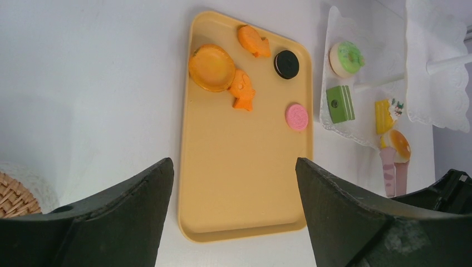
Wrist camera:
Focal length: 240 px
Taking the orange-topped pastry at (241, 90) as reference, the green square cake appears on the right side in the photo.
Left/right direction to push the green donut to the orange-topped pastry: left.
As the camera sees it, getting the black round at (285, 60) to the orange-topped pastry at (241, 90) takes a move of 7.3 cm to the left, 5.9 cm down and 5.4 cm back.
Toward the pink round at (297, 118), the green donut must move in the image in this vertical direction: down.
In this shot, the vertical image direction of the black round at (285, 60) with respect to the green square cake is up.
